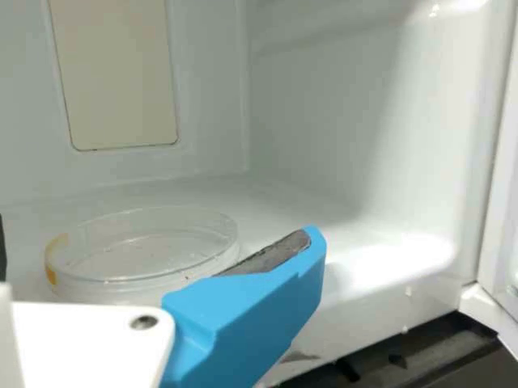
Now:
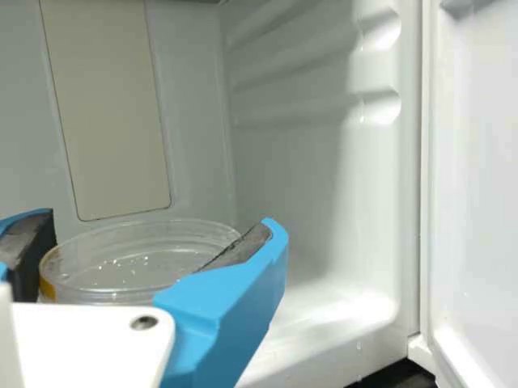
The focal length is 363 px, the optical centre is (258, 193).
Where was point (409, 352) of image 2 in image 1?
[461, 303]
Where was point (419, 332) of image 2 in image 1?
[476, 281]
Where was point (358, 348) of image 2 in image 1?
[408, 294]
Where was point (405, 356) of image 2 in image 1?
[456, 309]
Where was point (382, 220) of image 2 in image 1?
[448, 141]
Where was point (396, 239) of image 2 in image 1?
[466, 164]
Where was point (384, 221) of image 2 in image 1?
[452, 143]
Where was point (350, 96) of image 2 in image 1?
out of view
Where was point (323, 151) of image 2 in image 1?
[371, 63]
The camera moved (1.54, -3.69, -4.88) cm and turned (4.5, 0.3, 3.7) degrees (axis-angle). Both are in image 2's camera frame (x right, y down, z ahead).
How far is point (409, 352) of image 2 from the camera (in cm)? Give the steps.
In image 1: (461, 303)
Lens distortion: small
With the camera's turn undone = (461, 303) rotated by (-4.5, -0.3, -3.7) degrees = (472, 321)
Shift in x = 472 - 409 = 63 px
Pixels from centre = 472 - 258 = 214 px
Depth = (focal length × move right - pixels from centre × move ahead) / shift = (363 × 1.54 - 214 × (-4.88)) / 63 = (559.02 - (-1044.32)) / 63 = 1603.34 / 63 = 25.4 cm
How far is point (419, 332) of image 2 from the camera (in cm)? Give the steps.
In image 1: (476, 281)
Lens distortion: small
With the camera's turn undone = (476, 281) rotated by (-4.5, -0.3, -3.7) degrees = (484, 297)
Shift in x = 484 - 419 = 65 px
Pixels from centre = 484 - 258 = 226 px
Depth = (focal length × move right - pixels from centre × move ahead) / shift = (363 × 1.54 - 226 × (-4.88)) / 65 = (559.02 - (-1102.88)) / 65 = 1661.9 / 65 = 25.6 cm
